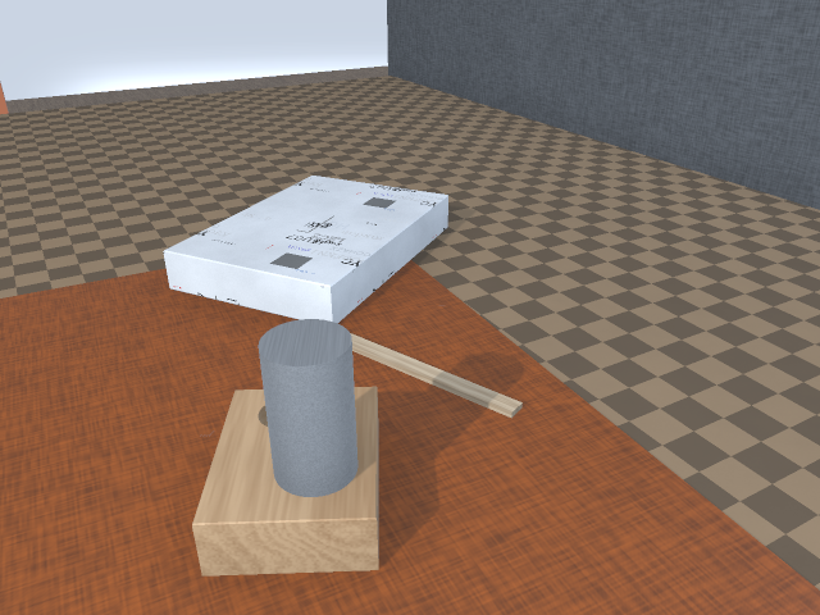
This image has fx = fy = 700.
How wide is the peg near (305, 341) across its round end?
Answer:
0.032 metres
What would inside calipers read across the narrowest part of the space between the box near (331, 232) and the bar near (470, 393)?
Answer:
0.008 metres
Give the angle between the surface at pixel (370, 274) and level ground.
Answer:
90 deg
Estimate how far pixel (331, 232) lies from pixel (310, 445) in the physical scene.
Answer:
0.251 metres
